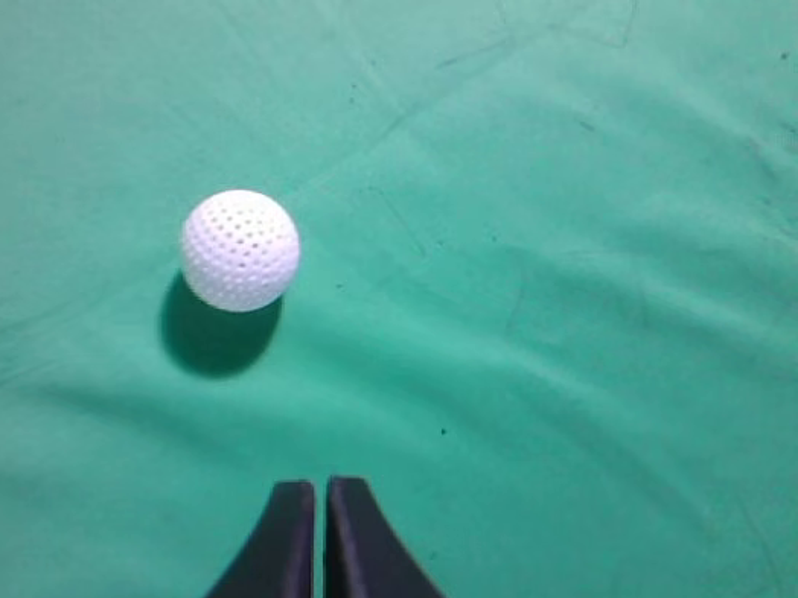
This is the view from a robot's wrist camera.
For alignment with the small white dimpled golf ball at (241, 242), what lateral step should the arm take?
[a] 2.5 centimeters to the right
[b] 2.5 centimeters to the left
b
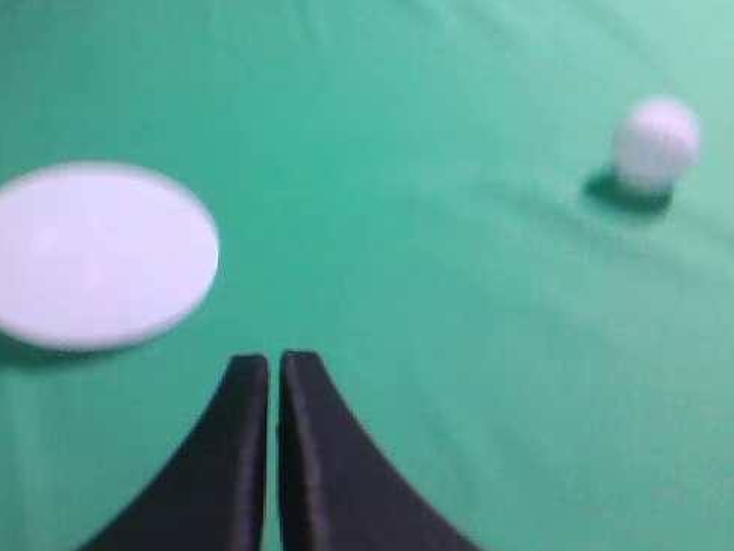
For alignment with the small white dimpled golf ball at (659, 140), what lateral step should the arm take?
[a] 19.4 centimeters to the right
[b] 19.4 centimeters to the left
a
